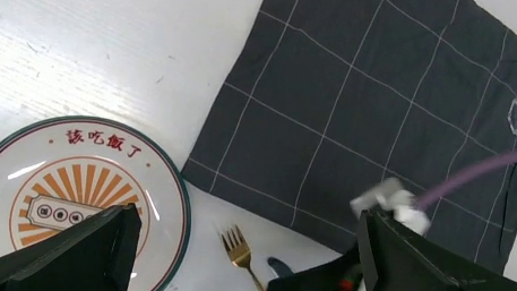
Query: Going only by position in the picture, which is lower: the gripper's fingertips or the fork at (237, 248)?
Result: The fork at (237, 248).
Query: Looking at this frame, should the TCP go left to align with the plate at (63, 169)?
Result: Yes.
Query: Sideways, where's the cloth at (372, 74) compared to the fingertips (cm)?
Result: Right: 13.2 cm.
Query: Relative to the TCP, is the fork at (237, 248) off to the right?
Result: No.
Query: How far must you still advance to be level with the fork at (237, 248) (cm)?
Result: 15.7 cm.
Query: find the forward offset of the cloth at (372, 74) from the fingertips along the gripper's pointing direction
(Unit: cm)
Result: 33.8 cm.
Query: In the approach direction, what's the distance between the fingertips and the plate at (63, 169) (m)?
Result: 0.177 m.
